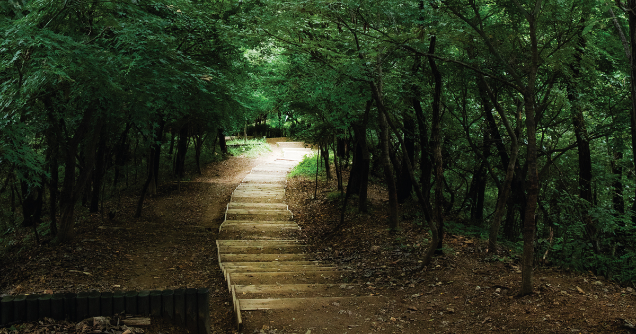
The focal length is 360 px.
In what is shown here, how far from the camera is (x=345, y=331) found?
4289 millimetres

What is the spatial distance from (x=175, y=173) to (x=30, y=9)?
39.3 feet

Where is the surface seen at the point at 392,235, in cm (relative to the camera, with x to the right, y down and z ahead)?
(164, 150, 796)

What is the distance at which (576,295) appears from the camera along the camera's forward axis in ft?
14.3

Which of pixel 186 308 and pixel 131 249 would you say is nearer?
pixel 186 308

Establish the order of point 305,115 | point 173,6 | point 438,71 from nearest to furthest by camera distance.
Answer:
point 438,71 < point 173,6 < point 305,115

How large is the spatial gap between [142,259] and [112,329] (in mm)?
5308

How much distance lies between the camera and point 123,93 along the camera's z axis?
558cm

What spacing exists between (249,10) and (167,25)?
1.87 meters

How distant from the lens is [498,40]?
6.40 metres

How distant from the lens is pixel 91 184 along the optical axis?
509 inches

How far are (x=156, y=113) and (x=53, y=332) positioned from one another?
6.25 metres

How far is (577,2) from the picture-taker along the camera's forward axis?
195 inches

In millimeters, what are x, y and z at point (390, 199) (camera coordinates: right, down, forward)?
(1623, 731, 8188)

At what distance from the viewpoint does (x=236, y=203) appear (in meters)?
12.3

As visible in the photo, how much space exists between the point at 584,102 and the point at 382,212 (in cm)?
515

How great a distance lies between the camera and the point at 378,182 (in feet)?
46.4

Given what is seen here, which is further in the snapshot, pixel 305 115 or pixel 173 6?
pixel 305 115

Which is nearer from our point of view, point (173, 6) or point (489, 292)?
point (489, 292)

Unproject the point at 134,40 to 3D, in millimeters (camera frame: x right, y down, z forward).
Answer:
(-2833, -1958, 5629)

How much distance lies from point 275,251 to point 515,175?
235 inches

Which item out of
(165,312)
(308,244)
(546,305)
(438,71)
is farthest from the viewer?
(308,244)

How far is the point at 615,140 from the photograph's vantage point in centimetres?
794
